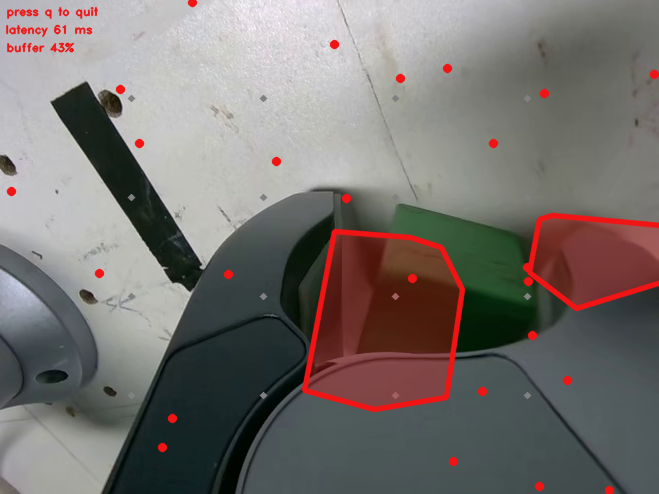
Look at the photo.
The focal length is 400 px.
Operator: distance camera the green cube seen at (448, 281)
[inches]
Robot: Approximately 4.0 inches.
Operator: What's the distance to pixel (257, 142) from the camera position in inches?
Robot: 5.2 inches or so.
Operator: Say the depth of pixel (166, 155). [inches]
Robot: The depth is 5.6 inches.
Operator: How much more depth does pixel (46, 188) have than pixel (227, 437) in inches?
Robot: Looks like 4.1 inches.
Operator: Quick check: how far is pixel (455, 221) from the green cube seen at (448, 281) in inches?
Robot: Approximately 1.2 inches.
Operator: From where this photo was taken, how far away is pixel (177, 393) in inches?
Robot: 2.6 inches.
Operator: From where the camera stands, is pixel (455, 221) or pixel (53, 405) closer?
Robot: Pixel (455, 221) is closest.
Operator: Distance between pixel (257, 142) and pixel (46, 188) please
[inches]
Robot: That's roughly 3.8 inches.
